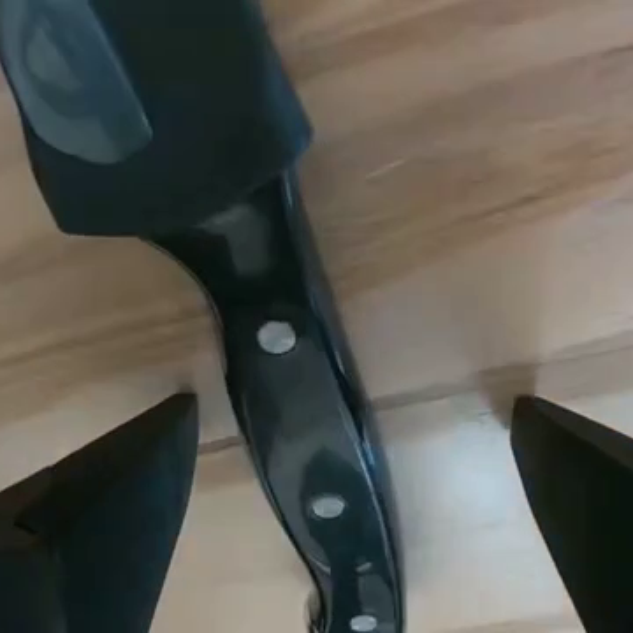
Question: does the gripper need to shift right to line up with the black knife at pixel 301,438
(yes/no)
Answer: No.

